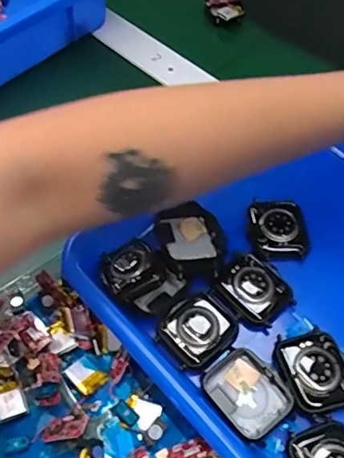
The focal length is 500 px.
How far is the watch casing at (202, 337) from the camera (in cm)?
29.5
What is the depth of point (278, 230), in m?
0.322
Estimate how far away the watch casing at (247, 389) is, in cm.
27.4
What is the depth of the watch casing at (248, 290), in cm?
30.5
